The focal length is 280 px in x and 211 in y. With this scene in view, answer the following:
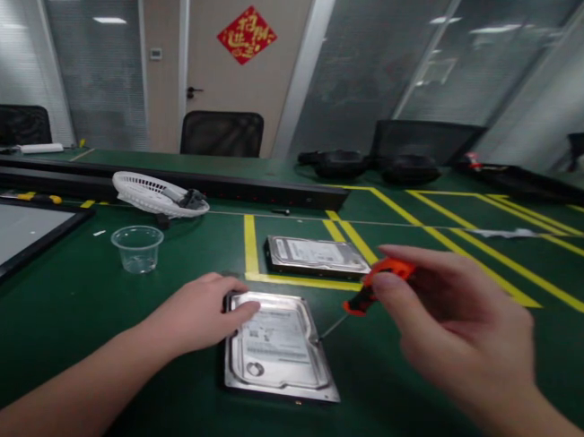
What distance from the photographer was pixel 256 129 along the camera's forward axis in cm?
157.4

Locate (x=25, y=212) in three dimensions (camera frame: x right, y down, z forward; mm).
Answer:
(-516, -18, 426)

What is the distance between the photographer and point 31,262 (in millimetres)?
318

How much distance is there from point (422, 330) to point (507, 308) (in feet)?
0.162

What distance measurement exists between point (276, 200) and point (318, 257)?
0.279 metres

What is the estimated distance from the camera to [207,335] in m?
0.265

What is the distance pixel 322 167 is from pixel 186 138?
97.9 centimetres

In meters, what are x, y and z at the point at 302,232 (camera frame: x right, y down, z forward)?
(0.018, 0.039, 0.615)

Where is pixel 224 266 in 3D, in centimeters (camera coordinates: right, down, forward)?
(-10.2, 10.3, 44.7)

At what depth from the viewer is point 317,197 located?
2.399 feet

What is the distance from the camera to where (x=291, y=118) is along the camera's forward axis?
8.865 ft

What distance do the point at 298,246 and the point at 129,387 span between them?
0.365 meters

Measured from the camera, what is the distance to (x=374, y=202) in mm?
860

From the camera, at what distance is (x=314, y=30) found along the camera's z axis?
2.211 metres

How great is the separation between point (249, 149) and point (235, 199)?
1004mm

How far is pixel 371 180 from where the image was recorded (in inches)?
40.14

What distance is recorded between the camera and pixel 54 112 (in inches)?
85.28

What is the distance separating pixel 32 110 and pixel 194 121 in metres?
0.978
